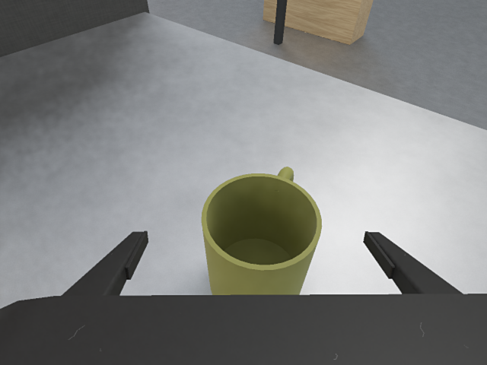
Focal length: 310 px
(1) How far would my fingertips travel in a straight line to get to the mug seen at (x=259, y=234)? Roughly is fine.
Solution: My estimate: 5 in.
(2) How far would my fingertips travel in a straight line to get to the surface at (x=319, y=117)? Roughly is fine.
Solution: My estimate: 12 in.
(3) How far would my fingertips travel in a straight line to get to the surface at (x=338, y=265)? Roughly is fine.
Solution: My estimate: 6 in.
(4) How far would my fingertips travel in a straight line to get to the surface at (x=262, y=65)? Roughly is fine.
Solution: My estimate: 17 in.
